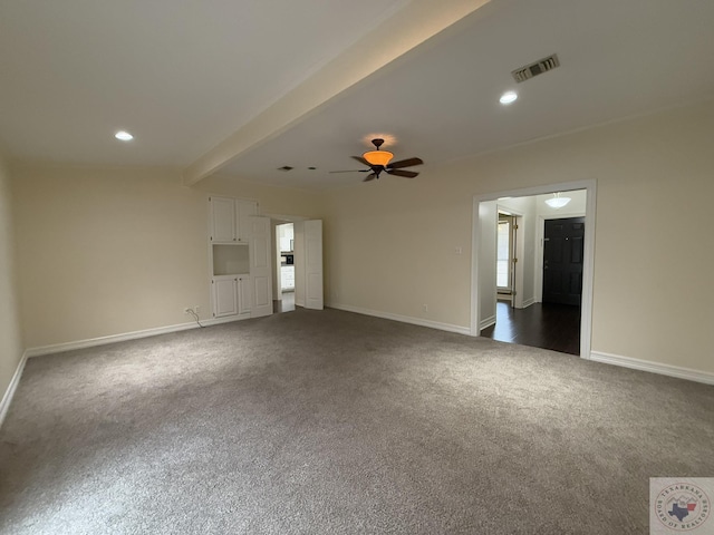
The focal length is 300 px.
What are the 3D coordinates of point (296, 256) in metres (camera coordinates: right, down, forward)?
(-1.52, -0.26, 7.39)

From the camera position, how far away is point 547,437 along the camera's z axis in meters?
2.15

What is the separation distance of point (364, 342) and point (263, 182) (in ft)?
12.7

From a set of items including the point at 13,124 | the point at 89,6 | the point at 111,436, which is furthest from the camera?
the point at 13,124

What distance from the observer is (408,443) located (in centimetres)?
210

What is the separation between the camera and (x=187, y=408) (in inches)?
102

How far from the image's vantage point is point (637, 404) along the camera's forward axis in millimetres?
2600

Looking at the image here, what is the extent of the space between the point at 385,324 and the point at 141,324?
13.2 ft

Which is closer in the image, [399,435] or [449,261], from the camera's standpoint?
[399,435]

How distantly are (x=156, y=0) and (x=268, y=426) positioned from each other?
9.19ft

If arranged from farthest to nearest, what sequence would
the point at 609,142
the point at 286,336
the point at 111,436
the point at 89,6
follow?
the point at 286,336 → the point at 609,142 → the point at 111,436 → the point at 89,6

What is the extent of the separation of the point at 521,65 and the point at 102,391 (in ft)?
15.4

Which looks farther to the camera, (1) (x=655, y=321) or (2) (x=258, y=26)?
(1) (x=655, y=321)

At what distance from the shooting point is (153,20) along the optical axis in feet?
5.71

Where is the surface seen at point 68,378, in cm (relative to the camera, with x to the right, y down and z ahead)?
(-313, 120, 322)

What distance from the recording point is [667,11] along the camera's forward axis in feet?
5.85

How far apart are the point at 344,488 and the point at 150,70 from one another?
3.13 metres

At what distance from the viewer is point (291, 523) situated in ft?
4.87

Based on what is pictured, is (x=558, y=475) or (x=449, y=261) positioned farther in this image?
(x=449, y=261)

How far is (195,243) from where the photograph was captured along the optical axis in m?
5.26

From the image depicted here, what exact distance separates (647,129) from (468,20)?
10.2 feet

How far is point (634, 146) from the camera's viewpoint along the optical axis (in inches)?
130

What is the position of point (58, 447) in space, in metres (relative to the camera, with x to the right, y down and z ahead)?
(-2.11, 1.27, 2.09)
